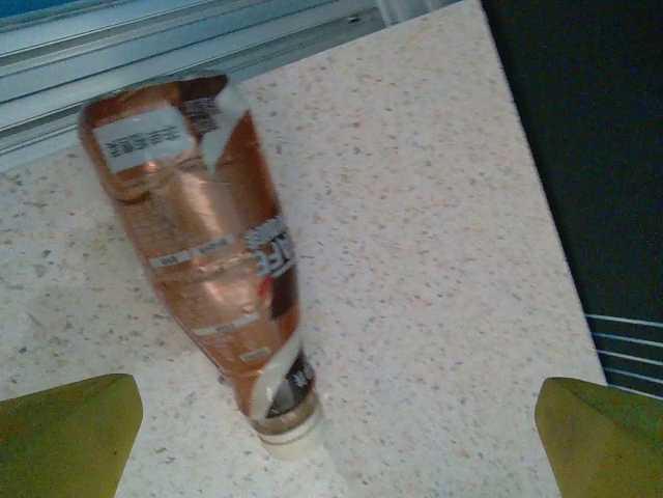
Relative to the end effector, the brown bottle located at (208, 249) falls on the left.
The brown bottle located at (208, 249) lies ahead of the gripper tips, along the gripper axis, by 5.0 cm.
